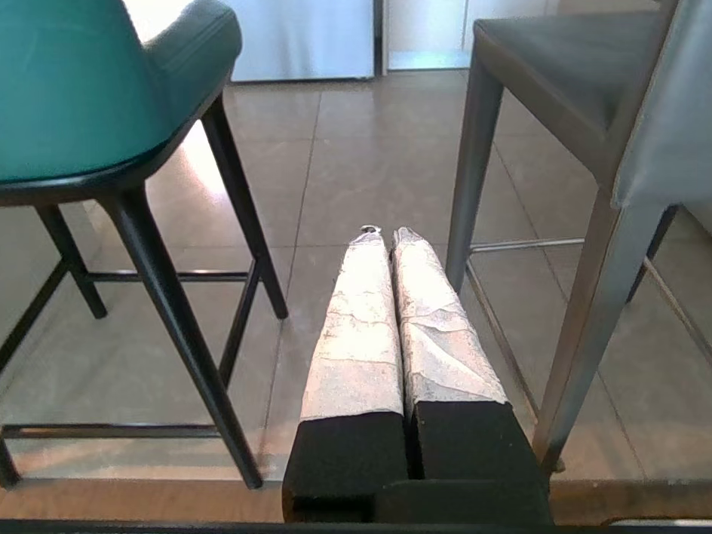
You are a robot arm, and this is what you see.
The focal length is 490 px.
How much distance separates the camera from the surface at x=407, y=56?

I'd say 214 centimetres.

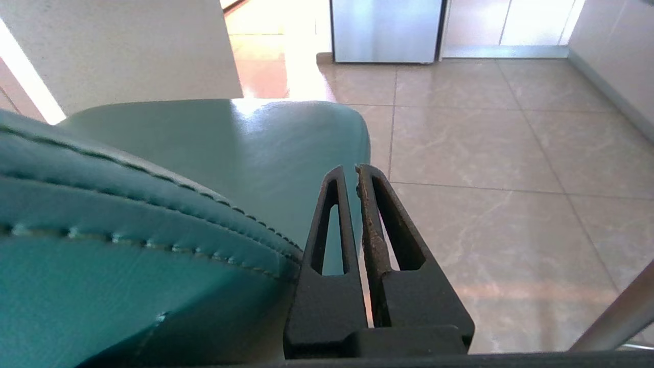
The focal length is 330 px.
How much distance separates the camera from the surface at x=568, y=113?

I'd say 152 centimetres.

